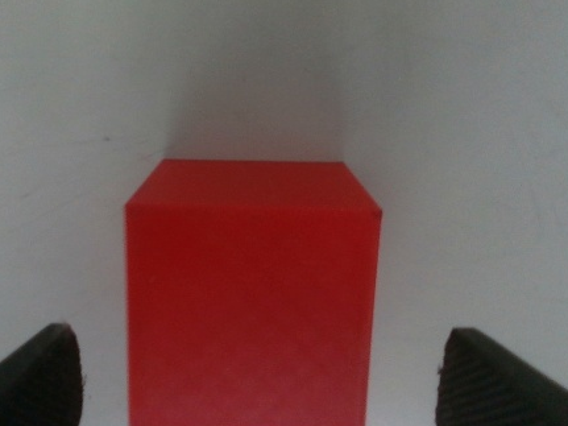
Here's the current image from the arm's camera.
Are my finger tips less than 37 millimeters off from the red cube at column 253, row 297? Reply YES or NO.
YES.
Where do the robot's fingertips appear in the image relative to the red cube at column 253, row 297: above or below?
Below.
